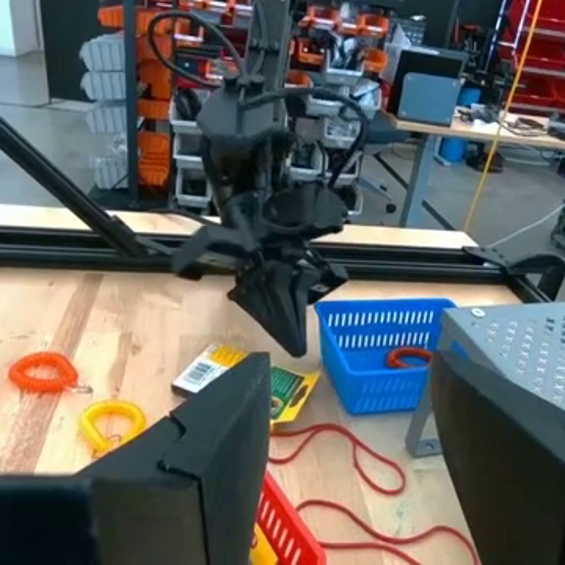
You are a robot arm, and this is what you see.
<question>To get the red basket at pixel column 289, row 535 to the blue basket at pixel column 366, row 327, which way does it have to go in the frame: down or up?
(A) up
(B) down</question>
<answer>A</answer>
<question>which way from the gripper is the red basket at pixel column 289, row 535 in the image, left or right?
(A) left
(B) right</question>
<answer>A</answer>
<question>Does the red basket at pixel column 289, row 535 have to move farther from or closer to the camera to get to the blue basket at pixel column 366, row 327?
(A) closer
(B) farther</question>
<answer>B</answer>
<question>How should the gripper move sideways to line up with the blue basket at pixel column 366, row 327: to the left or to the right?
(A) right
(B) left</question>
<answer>A</answer>
